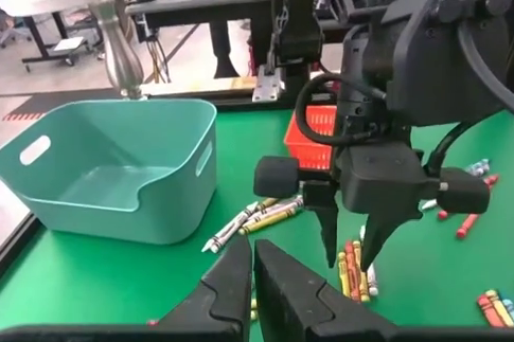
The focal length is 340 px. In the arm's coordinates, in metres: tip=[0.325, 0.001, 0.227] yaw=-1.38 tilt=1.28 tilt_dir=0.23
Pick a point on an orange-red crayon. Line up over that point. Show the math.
Orange-red crayon: pixel (492, 317)
Where the gripper would land: below the image
Gap right in the image ≈ 0.203 m
Gap up in the image ≈ 0.101 m
Image right, in the arm's axes = (cos(yaw), sin(yaw)) = (cos(-1.38), sin(-1.38)) = (0.190, -0.982)
Image up, in the arm's axes = (-sin(yaw), cos(yaw)) = (0.982, 0.190)
Move = gap right × image right + gap up × image up = 0.203 × (0.190, -0.982) + 0.101 × (0.982, 0.190) = (0.138, -0.180) m
Goal = tip + move = (0.325, 0.001) + (0.138, -0.180) = (0.463, -0.179) m
Length of the move = √(0.138² + (-0.180)²) = 0.227 m
Lined up to begin with (within 0.02 m)? 0.227 ≥ 0.02, so no
